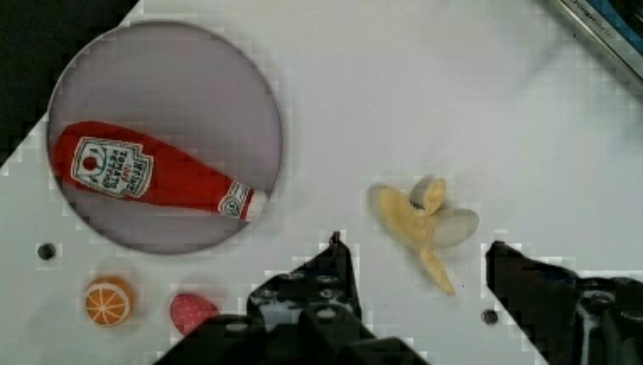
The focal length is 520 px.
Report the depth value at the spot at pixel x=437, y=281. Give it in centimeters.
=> Measured from the camera, the spot at pixel x=437, y=281 is 58.2 cm away.
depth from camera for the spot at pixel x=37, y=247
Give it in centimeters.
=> The distance from the camera to the spot at pixel x=37, y=247 is 58.5 cm.
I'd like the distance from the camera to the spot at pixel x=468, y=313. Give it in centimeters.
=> The distance from the camera to the spot at pixel x=468, y=313 is 58.4 cm.
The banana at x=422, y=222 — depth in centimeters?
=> The camera depth at the banana at x=422, y=222 is 57.7 cm.
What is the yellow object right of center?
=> It is a toy banana that looks partly peeled.
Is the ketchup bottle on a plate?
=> Yes, the ketchup bottle is lying on a plate.
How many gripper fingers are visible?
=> Two gripper fingers
